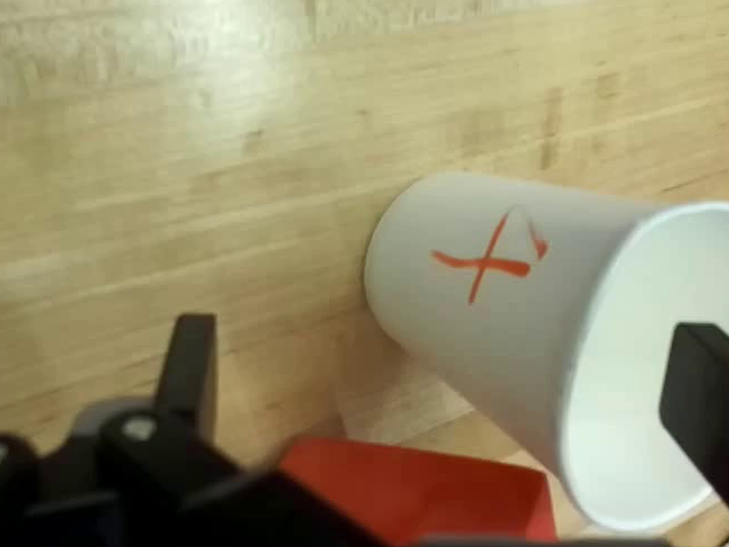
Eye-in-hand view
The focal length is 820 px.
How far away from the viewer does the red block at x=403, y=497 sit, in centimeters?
I'd estimate 21.4 cm.
